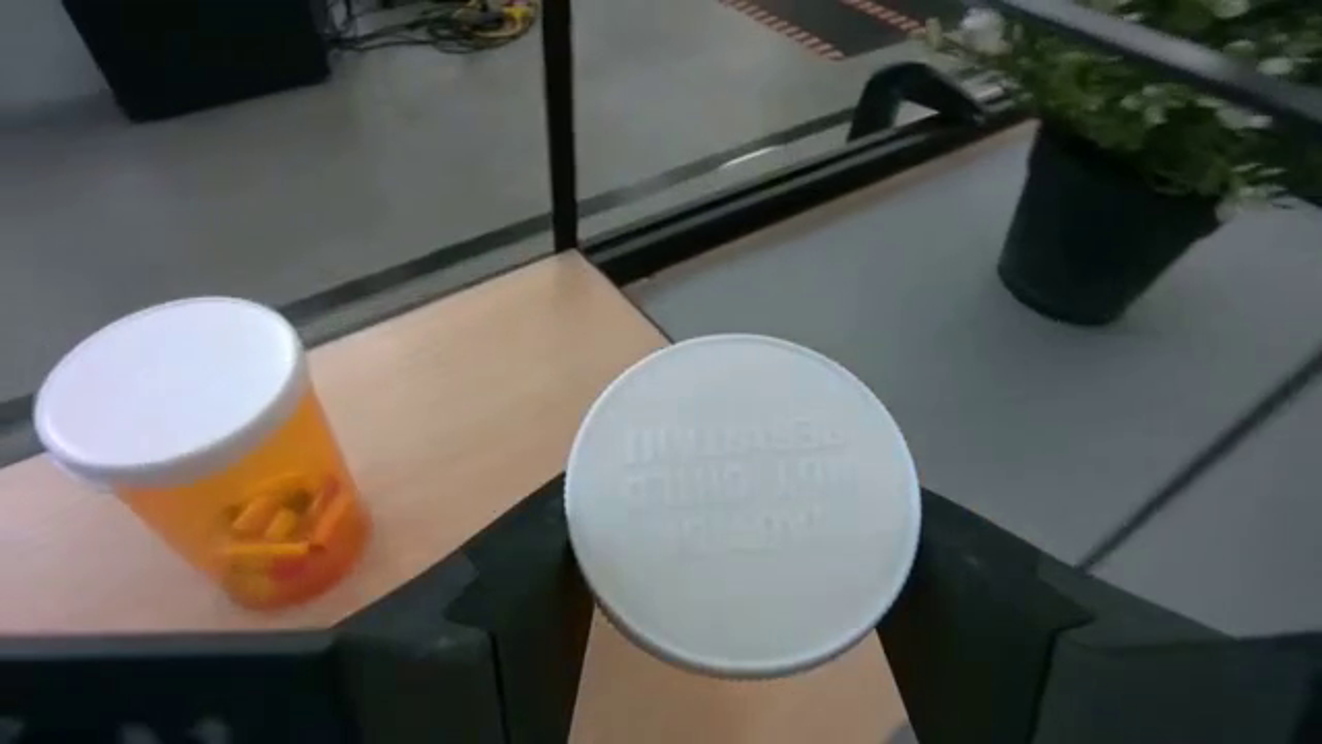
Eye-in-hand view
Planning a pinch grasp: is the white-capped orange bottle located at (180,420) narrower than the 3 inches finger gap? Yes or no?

Yes

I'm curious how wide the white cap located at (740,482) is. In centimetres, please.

3.9 centimetres

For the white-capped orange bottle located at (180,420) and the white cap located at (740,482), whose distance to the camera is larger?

The white-capped orange bottle

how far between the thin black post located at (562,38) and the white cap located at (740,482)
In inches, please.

7.2 inches

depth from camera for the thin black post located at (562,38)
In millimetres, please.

210 millimetres

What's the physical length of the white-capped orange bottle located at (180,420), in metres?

0.074 metres

